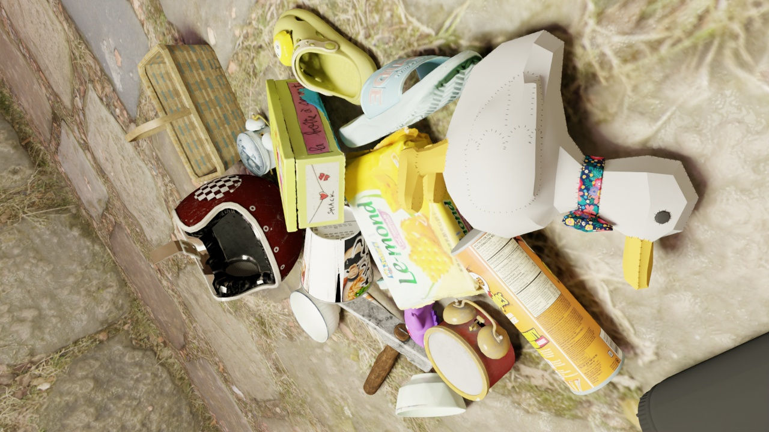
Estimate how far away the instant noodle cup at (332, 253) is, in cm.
88.6
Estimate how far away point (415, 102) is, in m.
0.619
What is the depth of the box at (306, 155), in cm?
78.1
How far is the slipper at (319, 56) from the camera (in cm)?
75.0
